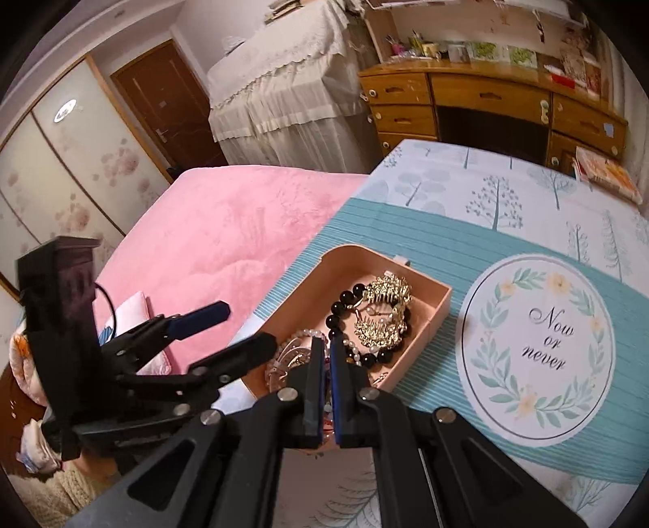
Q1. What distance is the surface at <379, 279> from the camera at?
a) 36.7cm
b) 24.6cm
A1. b) 24.6cm

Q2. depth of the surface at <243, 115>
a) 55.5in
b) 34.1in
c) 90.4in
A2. a) 55.5in

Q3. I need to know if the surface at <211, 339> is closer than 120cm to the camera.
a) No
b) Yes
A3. b) Yes

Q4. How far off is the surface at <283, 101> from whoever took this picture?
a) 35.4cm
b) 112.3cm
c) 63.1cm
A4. b) 112.3cm

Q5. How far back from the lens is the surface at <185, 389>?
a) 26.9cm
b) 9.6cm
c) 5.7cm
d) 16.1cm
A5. b) 9.6cm

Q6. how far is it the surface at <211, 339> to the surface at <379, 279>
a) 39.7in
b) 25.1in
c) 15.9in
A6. c) 15.9in

